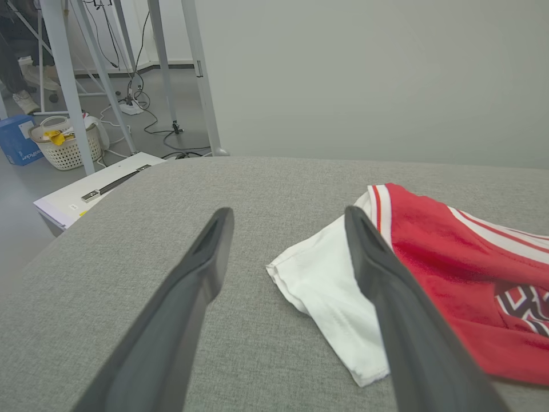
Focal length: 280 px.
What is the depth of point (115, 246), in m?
0.260
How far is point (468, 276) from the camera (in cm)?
19.5
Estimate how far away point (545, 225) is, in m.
0.245
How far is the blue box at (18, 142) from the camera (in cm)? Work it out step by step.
Real size ≈ 19.3 cm
Endpoints: (9, 117), (27, 164)
Apparent size = √((27 - 9)² + (164 - 117)²) = 50 px
Depth = focal length × real size / apparent size = 280 × 19.3 / 50 = 108.1 cm
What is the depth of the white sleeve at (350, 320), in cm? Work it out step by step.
Real size ≈ 10.7 cm
Endpoints: (303, 241), (384, 376)
Apparent size = √((384 - 303)² + (376 - 241)²) = 157 px
Depth = focal length × real size / apparent size = 280 × 10.7 / 157 = 19.1 cm
